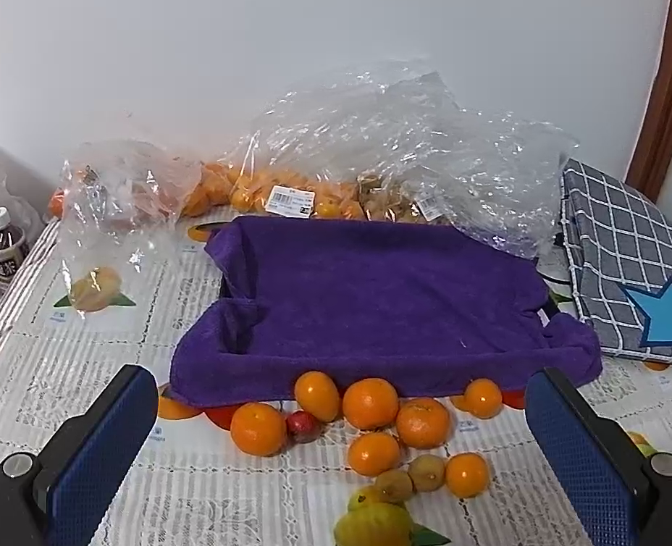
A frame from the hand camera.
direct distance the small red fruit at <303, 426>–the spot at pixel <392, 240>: 27 centimetres
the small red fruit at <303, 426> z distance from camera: 31 centimetres
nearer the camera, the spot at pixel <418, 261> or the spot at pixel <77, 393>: the spot at pixel <77, 393>
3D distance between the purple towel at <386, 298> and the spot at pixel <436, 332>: 6 centimetres
